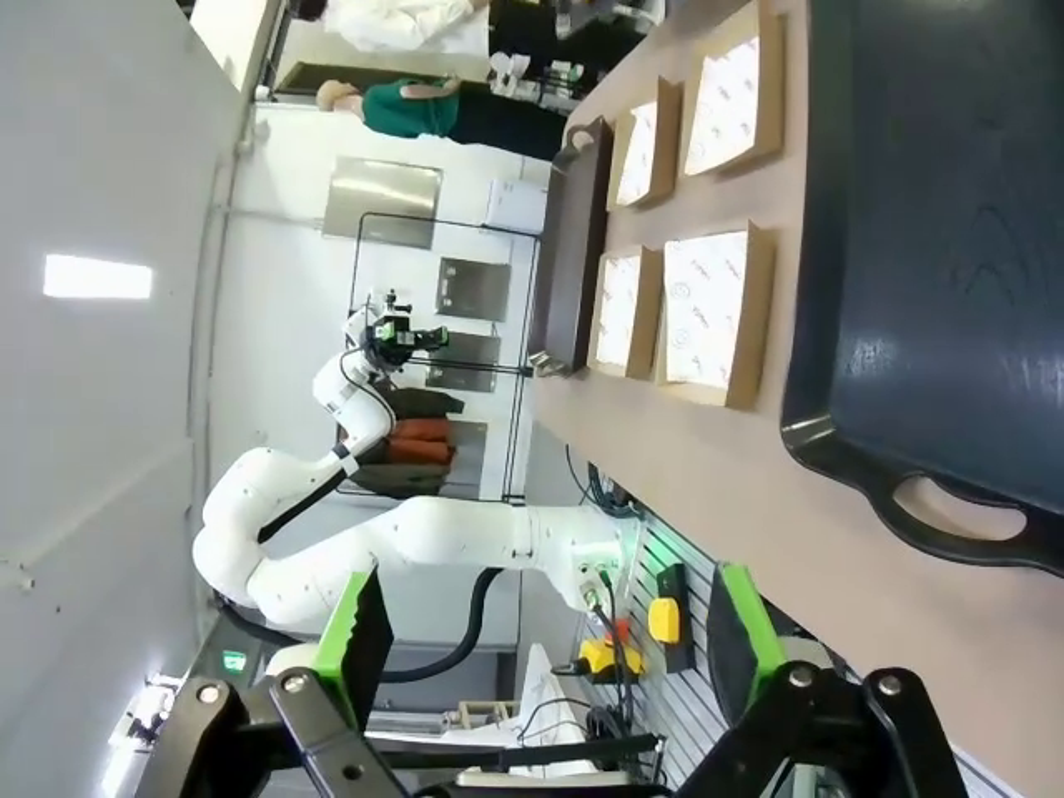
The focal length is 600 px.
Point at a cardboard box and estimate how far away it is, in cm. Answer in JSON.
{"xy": [719, 275], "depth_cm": 47.7}
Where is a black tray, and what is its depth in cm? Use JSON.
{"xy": [928, 356], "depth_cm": 27.4}
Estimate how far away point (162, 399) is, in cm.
322.5
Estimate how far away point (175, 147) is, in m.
2.803
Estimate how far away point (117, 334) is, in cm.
251.7
